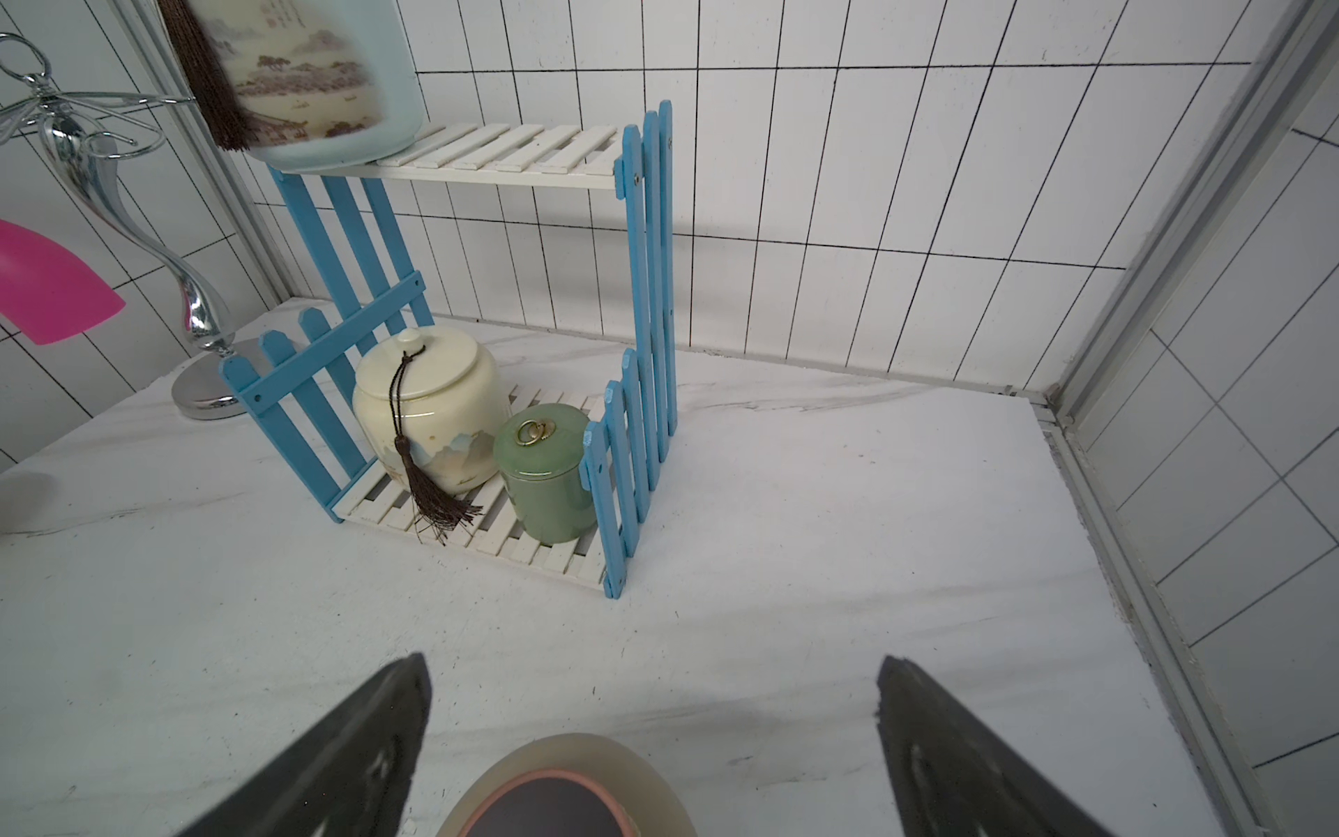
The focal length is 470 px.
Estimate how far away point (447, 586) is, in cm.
40.1
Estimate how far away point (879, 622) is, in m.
0.36
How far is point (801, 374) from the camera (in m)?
0.59
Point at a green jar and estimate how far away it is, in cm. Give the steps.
Location: (537, 446)
Endpoints: (538, 404), (549, 544)
Span in the image = √((549 − 538)² + (544 − 404)²) = 140 px
True span ≈ 11.2 cm
Distance = focal length × true span / span in the image = 470 × 11.2 / 140 = 37.6 cm
